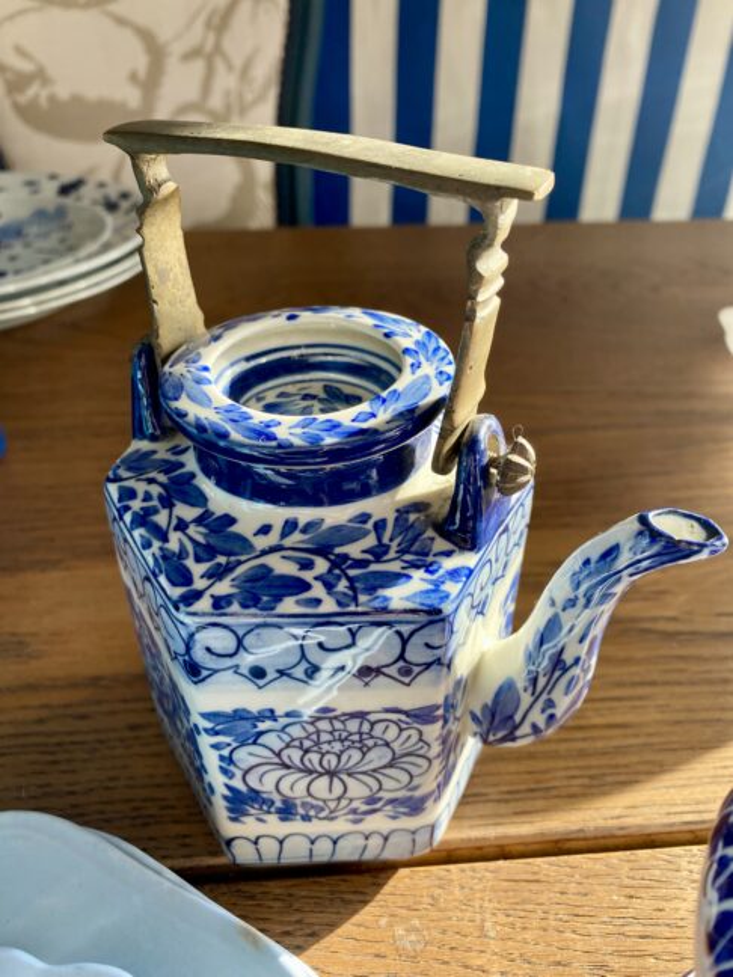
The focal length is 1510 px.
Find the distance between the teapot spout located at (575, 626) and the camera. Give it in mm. About 416 millimeters
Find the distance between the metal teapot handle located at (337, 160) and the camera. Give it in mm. About 390 millimeters
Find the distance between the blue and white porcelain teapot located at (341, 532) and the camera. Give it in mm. About 407 millimeters
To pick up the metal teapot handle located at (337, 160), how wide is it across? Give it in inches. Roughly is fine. About 4 inches
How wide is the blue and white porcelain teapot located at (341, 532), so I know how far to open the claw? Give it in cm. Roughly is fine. About 16 centimeters
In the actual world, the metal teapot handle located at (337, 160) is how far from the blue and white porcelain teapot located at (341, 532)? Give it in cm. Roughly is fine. About 10 centimeters
